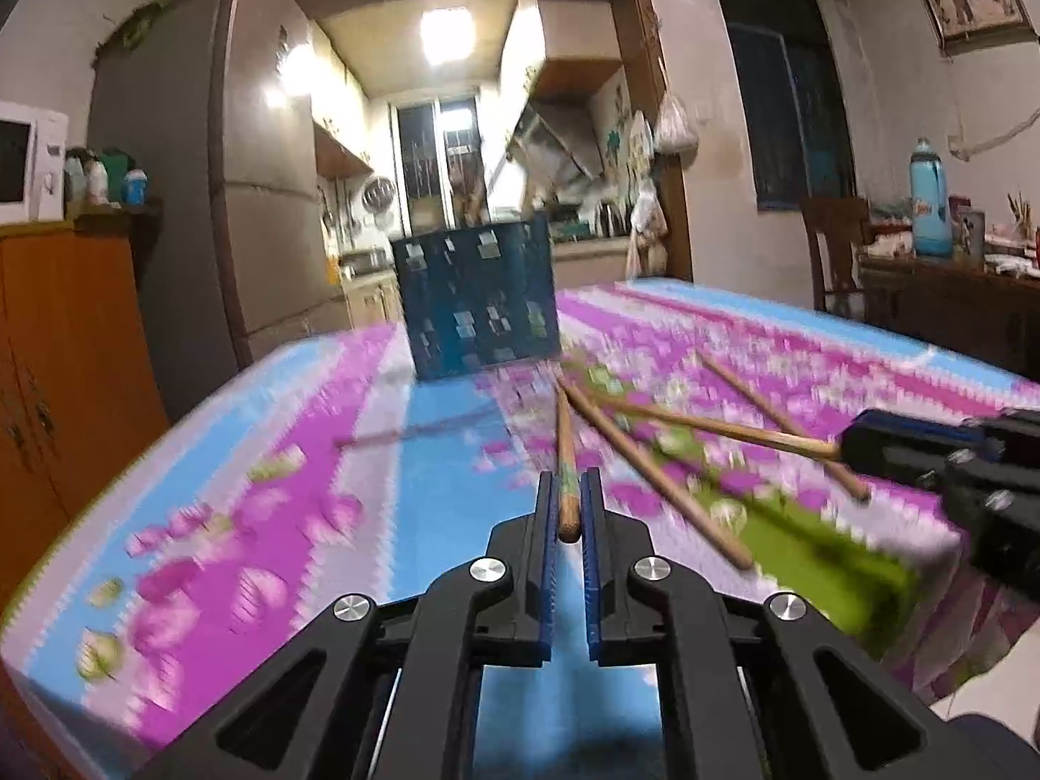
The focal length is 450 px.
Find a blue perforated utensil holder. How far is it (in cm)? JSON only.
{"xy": [476, 301], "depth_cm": 39.0}
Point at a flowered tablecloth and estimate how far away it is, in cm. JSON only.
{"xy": [294, 493], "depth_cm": 22.4}
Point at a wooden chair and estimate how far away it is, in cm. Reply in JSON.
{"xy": [834, 250], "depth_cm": 176.1}
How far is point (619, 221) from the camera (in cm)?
212.4
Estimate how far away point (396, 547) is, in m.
0.176
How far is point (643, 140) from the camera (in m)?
1.589
